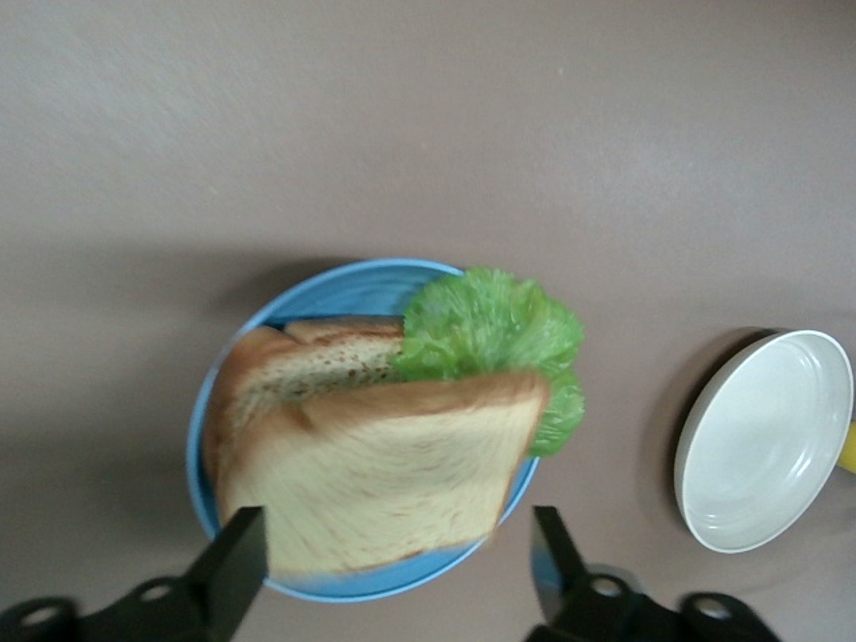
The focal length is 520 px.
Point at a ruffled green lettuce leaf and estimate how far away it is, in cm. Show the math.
Position in the image: (494, 335)
Edge pixels: (413, 297), (584, 401)
Apparent span = sqrt((584 - 413)^2 + (401 - 297)^2) = 200 px
Physical span ≈ 11.1 cm
Distance = focal length * physical span / apparent span = 520 * 11.1 / 200 = 28.9 cm
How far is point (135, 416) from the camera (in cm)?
25.1
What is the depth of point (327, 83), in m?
0.25
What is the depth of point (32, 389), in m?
0.23
